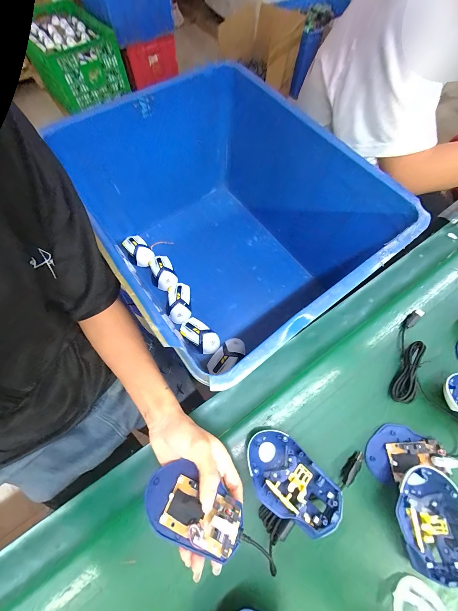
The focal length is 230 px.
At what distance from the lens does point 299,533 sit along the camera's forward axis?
0.303 m

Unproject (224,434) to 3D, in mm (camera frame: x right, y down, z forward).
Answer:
(-7, 181, 321)

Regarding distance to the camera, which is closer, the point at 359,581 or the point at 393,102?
the point at 359,581

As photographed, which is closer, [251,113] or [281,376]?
[281,376]

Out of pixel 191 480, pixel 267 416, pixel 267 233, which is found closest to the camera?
pixel 191 480

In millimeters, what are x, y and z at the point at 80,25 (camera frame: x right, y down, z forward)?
(-891, -1685, 1372)

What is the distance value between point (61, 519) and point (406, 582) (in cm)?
42.5

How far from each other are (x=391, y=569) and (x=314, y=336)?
0.294 meters

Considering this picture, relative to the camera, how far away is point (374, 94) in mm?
411

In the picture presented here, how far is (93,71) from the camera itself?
1.357m

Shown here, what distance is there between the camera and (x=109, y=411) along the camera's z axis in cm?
42.7

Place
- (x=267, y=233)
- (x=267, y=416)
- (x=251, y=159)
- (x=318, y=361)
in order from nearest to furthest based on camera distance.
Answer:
(x=267, y=416) < (x=318, y=361) < (x=251, y=159) < (x=267, y=233)

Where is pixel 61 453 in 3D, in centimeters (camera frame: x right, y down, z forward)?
(-28.6, 25.2, 38.9)

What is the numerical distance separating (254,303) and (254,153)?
1.423 ft

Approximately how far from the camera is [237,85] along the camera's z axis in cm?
52.2

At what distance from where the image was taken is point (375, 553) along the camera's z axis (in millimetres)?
285

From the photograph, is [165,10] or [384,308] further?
[165,10]

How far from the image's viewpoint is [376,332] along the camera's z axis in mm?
388

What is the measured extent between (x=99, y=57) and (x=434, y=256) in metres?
2.013

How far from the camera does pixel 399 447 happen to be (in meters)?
0.316

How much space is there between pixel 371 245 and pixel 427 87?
26.2 cm

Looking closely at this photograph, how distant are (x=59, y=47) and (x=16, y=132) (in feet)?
6.466

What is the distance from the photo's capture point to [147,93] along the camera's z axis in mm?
479
